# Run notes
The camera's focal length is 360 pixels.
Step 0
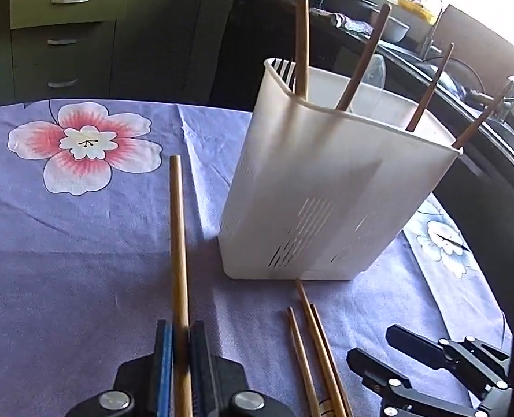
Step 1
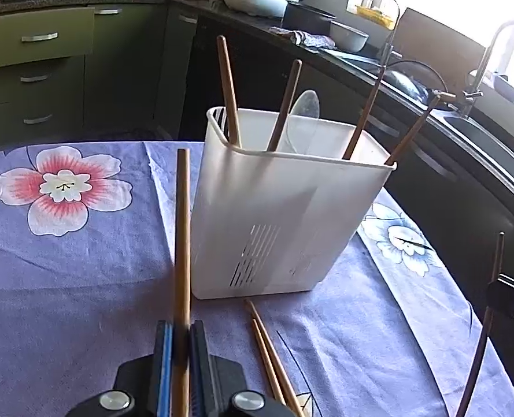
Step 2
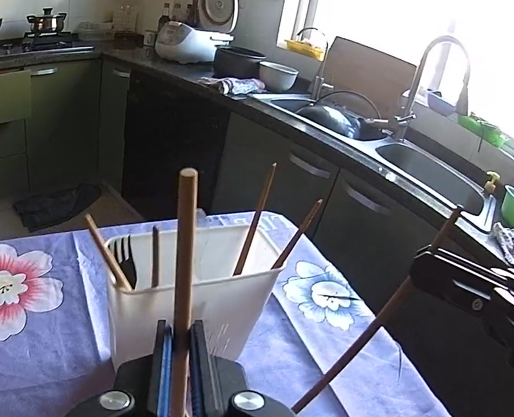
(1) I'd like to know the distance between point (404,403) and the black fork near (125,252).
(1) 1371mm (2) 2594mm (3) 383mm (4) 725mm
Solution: 3
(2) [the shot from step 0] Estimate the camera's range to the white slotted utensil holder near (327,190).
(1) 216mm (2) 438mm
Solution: 1
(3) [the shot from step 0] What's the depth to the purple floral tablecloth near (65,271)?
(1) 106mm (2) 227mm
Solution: 2
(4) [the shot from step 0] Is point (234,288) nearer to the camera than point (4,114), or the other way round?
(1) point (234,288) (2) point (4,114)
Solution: 1
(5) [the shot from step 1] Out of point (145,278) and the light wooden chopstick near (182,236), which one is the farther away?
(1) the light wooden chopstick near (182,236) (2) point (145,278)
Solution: 2
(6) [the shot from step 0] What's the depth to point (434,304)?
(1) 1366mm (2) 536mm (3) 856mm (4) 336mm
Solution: 4
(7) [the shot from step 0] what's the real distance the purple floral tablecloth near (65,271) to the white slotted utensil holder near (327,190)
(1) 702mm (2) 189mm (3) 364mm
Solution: 2
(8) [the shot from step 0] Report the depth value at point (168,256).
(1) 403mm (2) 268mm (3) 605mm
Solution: 2
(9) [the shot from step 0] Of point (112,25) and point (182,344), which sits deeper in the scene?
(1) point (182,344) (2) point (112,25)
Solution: 2
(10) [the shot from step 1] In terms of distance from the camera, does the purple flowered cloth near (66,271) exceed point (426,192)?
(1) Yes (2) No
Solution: 2
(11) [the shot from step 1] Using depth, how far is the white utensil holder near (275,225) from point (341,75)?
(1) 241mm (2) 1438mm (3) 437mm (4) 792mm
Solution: 4
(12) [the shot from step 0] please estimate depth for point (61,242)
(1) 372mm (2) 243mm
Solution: 2
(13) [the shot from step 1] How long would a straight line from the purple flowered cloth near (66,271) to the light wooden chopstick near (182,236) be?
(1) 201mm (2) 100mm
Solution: 1
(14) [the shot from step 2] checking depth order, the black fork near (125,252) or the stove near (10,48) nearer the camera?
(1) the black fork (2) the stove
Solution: 1
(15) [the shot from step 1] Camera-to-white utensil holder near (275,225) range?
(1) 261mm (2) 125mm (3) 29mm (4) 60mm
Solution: 1
